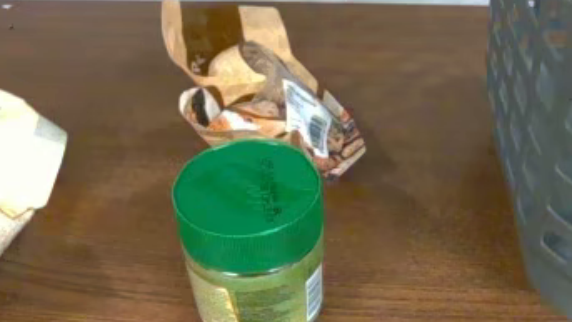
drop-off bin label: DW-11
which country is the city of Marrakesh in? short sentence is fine Marrakesh is in Morocco.
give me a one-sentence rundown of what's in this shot A jar with a green lid stands on a dark brown table in front of a crumpled brown package, with a grey perforated container on the right and a pale cream item at the left edge.
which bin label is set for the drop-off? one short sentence The drop-off bin label is DW-11.
what depth is the jar at <249, 247> at
Answer in centimetres. Around 21.8 cm
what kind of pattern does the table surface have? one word Woodgrain
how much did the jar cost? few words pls Can't tell from the photo
Can you estimate how far the wrapper at <259, 80> is from the jar at <249, 247> (centimetres)? Around 19.2 cm
